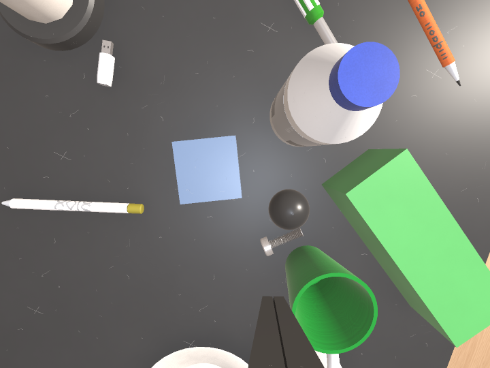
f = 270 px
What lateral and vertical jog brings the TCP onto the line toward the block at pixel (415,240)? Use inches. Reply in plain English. Depth aside, aligning with the block at pixel (415,240) needs a move of 4.9 in to the right and 0.5 in up.
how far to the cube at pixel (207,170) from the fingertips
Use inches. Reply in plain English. The cube at pixel (207,170) sits 4.6 in from the gripper's fingertips.
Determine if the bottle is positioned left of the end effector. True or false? false
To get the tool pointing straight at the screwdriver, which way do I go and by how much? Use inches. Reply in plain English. Aiming the tool tip at the screwdriver without moving forward requires 1.9 in to the right and 8.1 in up.
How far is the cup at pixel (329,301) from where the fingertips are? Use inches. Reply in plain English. The distance separating the cup at pixel (329,301) from the fingertips is 5.2 in.
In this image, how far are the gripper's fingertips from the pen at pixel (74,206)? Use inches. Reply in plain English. Straight-line range from the fingertips to the pen at pixel (74,206): 8.8 in.
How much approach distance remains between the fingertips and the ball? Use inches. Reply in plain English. Counting only the direction the gripper points, the ball is ahead of the jaw tips by 3.8 in.
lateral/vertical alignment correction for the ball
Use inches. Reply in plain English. The horizontal and vertical correction to target the ball is 0.9 in to the right and 1.3 in up.
